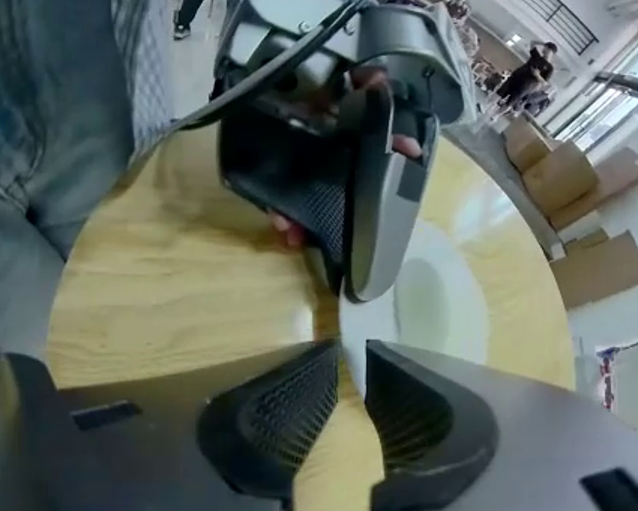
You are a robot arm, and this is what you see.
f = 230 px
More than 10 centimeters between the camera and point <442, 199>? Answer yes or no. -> Yes.
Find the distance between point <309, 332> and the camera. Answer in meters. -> Point <309, 332> sits about 0.132 meters away.
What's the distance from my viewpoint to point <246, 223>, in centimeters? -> Its depth is about 14.4 centimeters.
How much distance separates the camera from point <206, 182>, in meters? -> I'd say 0.144 meters.
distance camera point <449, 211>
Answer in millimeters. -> Roughly 222 millimeters from the viewpoint.
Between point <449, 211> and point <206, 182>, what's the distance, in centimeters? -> Roughly 23.5 centimeters in a straight line.
